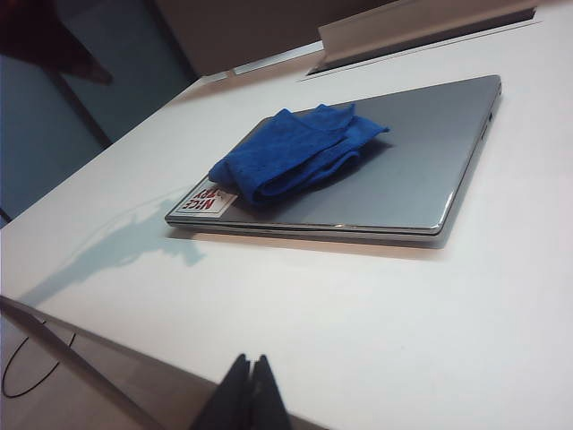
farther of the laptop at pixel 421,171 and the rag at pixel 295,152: rag
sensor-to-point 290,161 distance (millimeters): 376
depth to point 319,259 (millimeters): 325
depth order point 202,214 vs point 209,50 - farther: point 209,50
